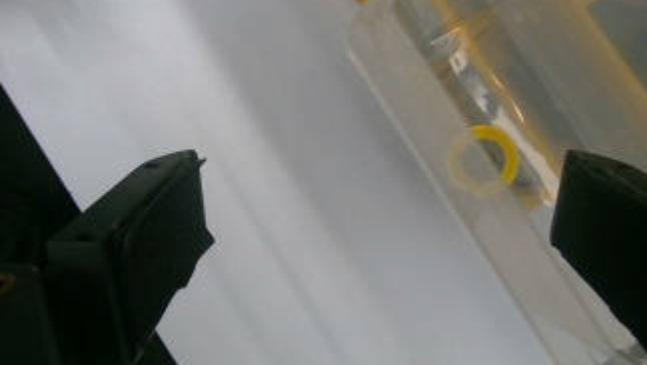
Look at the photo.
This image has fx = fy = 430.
Q: Which of the spot at pixel (348,4) or the spot at pixel (612,220) is the shorter distance from the camera?
A: The nearer one is the spot at pixel (612,220).
Q: Under 70 cm from the camera, the spot at pixel (286,50)?
A: yes
Q: Which is the more faraway one, the spot at pixel (120,304) or the spot at pixel (128,122)?
A: That's the spot at pixel (128,122).
Q: So how far away from us is the spot at pixel (298,346) in this picture?
A: Depth: 39 cm.
Q: How much distance separates the camera from the spot at pixel (284,264)?
A: Roughly 40 cm.
Q: In three-dimensional space, how far apart are the spot at pixel (612,220) and the spot at pixel (286,50)?
A: They're about 36 cm apart.
